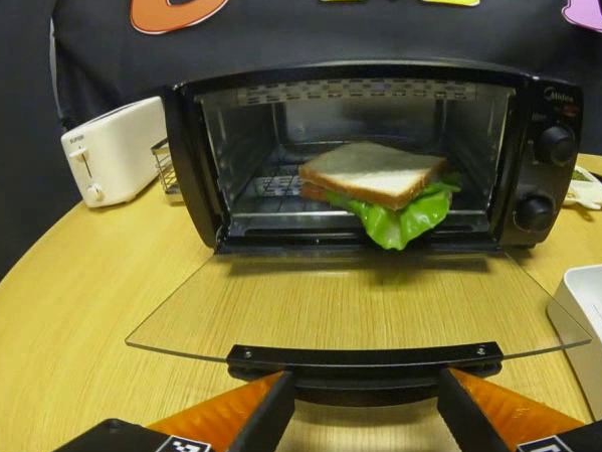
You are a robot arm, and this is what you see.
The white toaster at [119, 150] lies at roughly 41.5 cm from the camera.
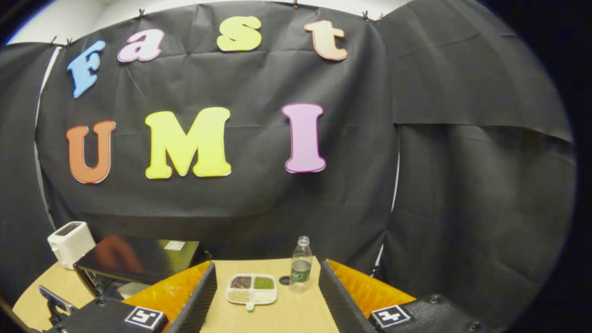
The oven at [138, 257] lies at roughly 37.3 cm from the camera.
